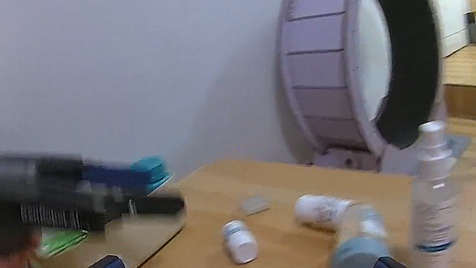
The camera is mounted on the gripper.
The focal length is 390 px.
[request] Which image direction, right or left, takes a centred tool toward the cream container at (155, 233)?
[reply] left
[request] If you cut the picture in two and binned the half without the part of the cream container at (155, 233), which half, right or left, did you bin?
[reply] right
